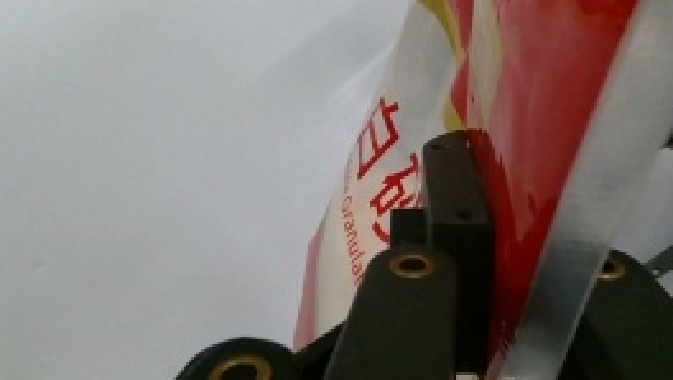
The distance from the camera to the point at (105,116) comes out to 12 in.
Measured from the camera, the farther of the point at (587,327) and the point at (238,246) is the point at (238,246).
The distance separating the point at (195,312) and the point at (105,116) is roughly 5 in.
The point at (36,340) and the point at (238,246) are 4 in apart.
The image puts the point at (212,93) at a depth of 13 in.
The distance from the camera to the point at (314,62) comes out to 14 in.
